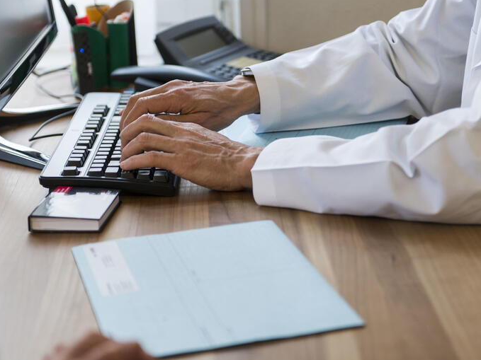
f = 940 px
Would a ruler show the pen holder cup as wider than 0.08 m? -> yes
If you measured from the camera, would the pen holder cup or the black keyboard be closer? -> black keyboard
